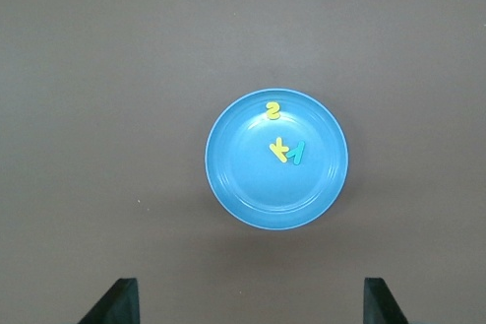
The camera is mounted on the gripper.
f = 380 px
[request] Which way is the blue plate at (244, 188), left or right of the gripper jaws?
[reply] left
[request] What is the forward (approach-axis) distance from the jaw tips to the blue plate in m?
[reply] 0.381 metres
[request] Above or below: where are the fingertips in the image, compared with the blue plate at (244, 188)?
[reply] below
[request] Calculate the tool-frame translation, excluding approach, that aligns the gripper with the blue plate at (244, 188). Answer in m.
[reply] left: 0.036 metres and down: 0.038 metres
